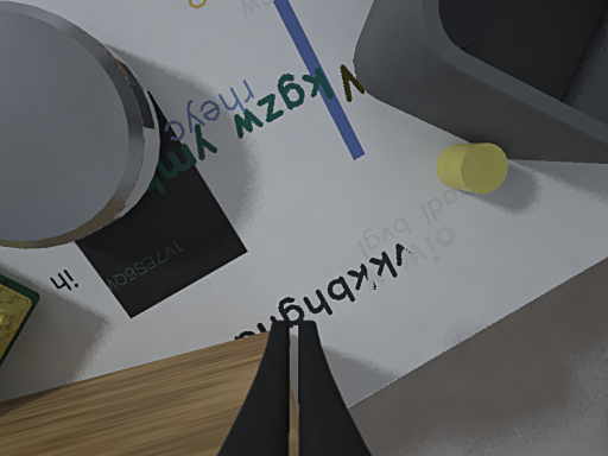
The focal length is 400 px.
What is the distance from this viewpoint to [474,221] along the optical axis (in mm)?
204

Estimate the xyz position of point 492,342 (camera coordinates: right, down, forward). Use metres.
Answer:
(0.312, 0.190, 0.665)

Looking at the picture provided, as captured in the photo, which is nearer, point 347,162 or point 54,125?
point 54,125

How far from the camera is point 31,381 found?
0.625ft

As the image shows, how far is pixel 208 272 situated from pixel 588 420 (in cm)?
52.0

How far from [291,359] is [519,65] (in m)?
0.180

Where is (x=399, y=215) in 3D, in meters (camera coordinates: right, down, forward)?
(0.047, -0.006, 0.198)

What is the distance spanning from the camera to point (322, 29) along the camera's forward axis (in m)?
0.176

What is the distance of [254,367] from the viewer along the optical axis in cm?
17.1

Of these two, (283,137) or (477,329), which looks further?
(477,329)

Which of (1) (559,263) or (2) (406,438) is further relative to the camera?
(2) (406,438)

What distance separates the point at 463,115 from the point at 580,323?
1.992 ft

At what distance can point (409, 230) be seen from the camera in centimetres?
20.0

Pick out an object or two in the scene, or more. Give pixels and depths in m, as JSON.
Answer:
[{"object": "coin", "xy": [463, 20], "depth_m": 0.179}, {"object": "cap", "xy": [473, 166], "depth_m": 0.173}, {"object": "can", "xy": [67, 131], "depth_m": 0.139}, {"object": "block", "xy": [143, 407], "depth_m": 0.160}]

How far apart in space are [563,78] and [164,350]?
0.765 feet

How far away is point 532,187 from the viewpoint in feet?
0.670

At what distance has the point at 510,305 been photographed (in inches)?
8.50

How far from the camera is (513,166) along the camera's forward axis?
201 mm
